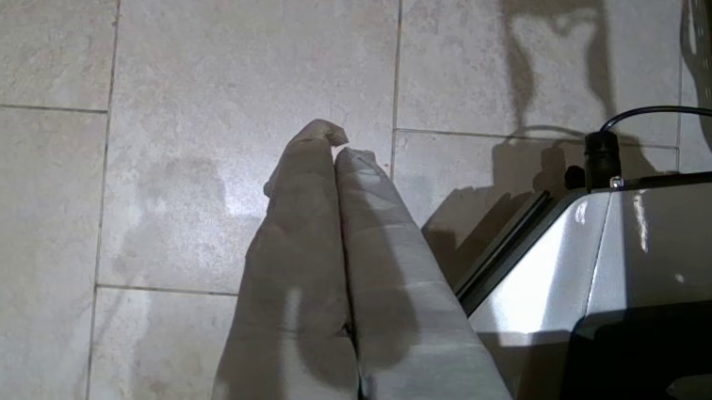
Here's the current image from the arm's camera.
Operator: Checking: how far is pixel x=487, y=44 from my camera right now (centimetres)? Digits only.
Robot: 75
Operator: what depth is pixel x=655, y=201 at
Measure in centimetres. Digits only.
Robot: 50
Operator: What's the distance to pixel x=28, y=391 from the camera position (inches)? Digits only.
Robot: 27
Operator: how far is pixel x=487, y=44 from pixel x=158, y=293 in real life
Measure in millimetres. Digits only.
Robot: 494
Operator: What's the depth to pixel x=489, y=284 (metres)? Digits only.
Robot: 0.51
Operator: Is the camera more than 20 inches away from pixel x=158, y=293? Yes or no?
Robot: Yes.
